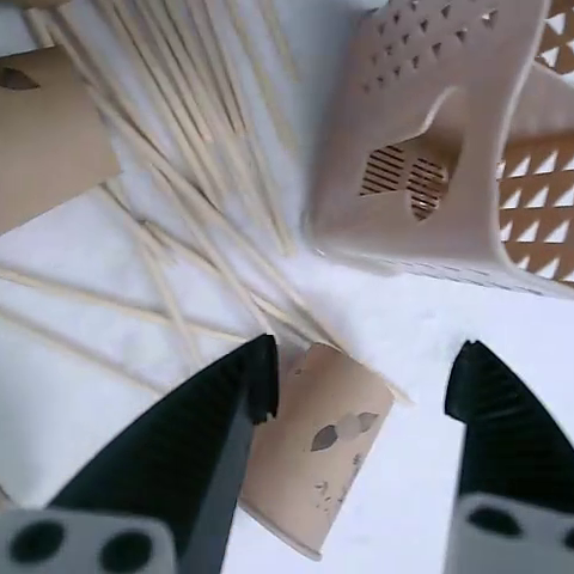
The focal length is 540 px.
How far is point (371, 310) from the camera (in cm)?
31.8
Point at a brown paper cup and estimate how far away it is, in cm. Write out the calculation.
Location: (311, 451)
Edges: (271, 530), (352, 359)
Size in the image = √((352 − 271)² + (530 − 359)²) = 189 px
True size ≈ 8.5 cm
Depth = focal length × true size ÷ size in the image = 540 × 8.5 ÷ 189 = 24.3 cm
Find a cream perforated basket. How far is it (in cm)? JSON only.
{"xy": [478, 89], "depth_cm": 16.9}
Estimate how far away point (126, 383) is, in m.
0.273
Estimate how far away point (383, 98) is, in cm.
23.7
